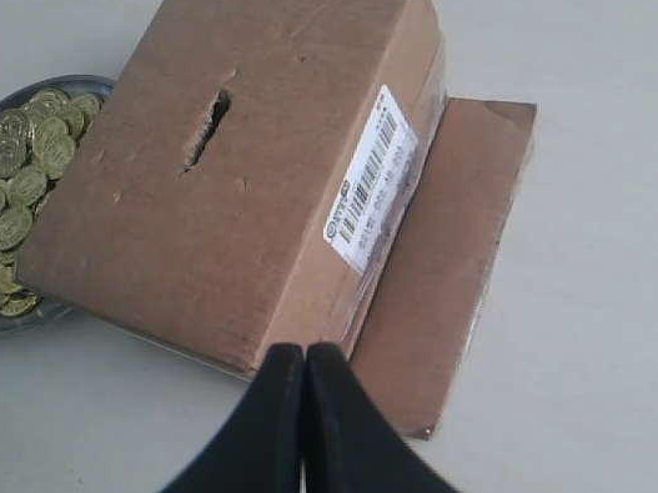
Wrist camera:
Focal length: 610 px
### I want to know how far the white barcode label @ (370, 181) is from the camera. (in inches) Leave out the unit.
10.8

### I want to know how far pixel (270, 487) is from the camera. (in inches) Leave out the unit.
2.8

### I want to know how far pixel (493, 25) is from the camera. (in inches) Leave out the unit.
15.3

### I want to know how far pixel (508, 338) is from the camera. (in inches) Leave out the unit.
12.3

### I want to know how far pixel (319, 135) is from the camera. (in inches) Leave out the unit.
10.1

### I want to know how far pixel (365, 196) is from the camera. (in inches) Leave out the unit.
10.7

